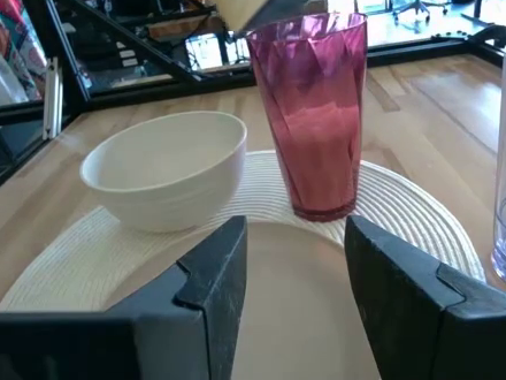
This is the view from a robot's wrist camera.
Operator: I need the width of the bowl @ <162, 172>. Answer in cm. Format: JSON
Robot: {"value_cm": 12.1}
Operator: What's the z-distance of the bowl @ <162, 172> from the camera (cm)? Format: JSON
Robot: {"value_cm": 40.5}
